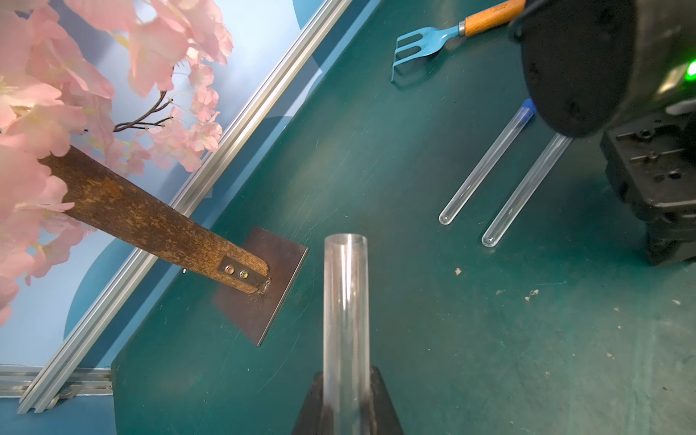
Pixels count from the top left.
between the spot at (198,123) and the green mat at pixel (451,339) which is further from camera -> The spot at (198,123).
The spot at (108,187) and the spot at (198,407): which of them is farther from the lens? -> The spot at (198,407).
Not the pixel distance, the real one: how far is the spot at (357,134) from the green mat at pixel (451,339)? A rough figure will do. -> Roughly 0.30m.
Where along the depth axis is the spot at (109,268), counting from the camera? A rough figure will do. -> Roughly 0.42m.
